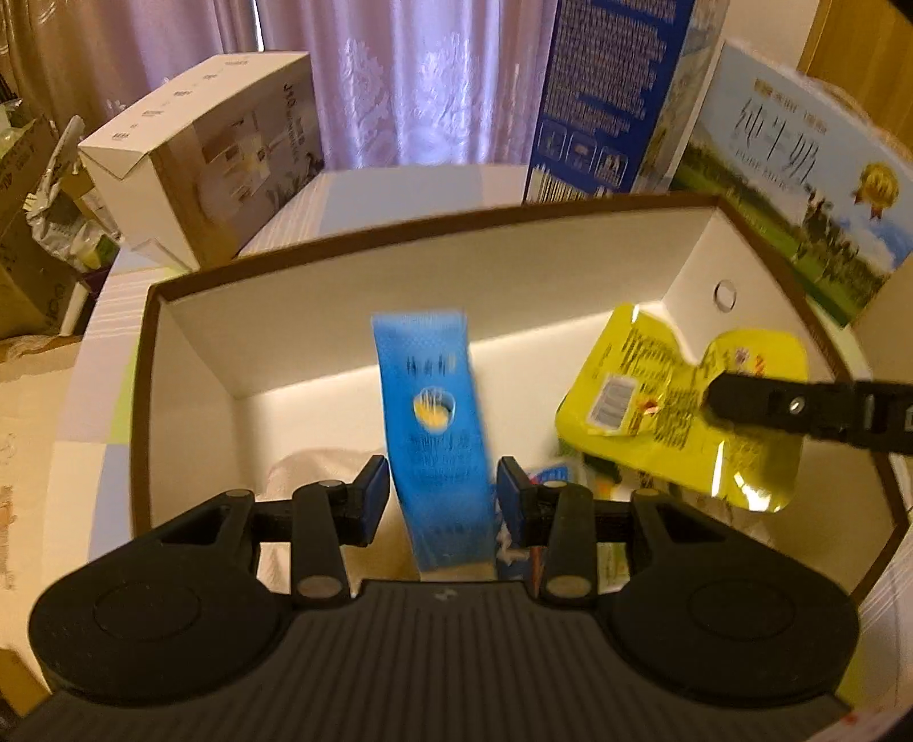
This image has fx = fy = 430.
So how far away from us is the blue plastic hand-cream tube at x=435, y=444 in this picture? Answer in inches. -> 6.4
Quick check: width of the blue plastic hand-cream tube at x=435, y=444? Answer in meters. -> 0.037
